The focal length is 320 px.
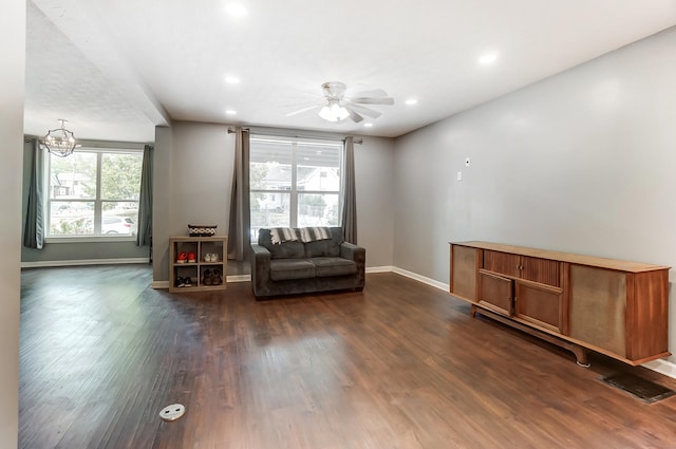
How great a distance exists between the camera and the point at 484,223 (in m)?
4.32

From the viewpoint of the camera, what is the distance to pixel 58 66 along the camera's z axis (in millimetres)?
3301

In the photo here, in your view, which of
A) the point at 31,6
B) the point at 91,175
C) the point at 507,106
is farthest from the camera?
the point at 91,175

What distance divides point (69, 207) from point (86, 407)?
6.52m

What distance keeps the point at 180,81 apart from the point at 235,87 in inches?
23.1

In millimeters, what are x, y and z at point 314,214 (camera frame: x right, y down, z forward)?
(-446, -178, 6082)

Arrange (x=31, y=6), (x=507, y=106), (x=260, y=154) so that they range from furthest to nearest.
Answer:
(x=260, y=154)
(x=507, y=106)
(x=31, y=6)

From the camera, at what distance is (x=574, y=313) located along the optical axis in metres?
2.71

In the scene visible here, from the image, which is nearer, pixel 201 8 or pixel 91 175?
pixel 201 8

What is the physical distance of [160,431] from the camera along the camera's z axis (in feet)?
5.99

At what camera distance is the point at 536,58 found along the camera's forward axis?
3.00 meters

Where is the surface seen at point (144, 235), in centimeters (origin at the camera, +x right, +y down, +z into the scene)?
(-423, 23, 708)

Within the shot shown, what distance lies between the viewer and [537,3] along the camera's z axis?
222 centimetres

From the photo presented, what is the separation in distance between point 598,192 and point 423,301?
2.32 metres

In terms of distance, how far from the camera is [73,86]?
152 inches

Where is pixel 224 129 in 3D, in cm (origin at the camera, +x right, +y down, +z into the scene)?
(-190, -159, 544)

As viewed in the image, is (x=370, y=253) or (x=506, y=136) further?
(x=370, y=253)

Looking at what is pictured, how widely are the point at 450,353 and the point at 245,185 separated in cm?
401

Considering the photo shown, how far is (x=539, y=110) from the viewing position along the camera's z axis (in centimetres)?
353

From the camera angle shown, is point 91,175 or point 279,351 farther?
point 91,175

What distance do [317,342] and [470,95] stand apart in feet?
11.1

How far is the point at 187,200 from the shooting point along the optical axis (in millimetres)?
5305

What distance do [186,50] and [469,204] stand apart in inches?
151
